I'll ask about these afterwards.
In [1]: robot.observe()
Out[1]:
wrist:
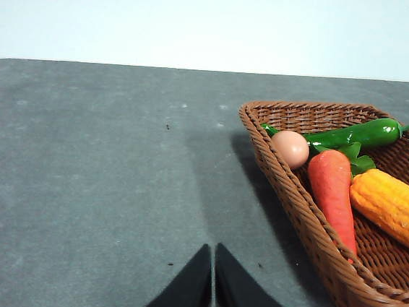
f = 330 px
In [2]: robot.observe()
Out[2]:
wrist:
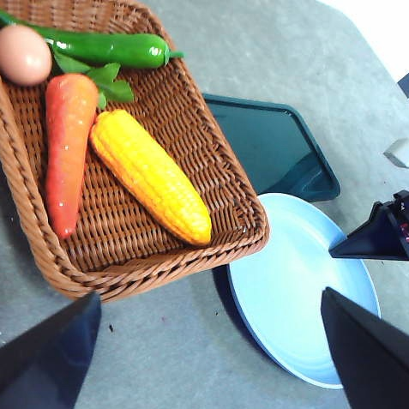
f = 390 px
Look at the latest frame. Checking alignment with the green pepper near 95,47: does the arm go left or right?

left

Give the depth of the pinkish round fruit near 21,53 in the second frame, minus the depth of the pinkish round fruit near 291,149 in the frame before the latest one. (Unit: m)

-0.048

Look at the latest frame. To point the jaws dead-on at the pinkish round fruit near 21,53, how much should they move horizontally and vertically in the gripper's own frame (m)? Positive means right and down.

[-0.151, -0.076]

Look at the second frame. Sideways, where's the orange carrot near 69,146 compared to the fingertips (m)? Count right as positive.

-0.109

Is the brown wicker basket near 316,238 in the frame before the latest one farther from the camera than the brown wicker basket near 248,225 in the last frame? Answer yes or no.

no

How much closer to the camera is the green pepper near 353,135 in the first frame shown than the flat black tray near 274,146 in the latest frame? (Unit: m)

0.143

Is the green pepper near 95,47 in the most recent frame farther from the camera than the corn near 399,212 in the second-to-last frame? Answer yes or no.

yes

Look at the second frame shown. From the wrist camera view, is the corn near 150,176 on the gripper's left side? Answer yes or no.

yes

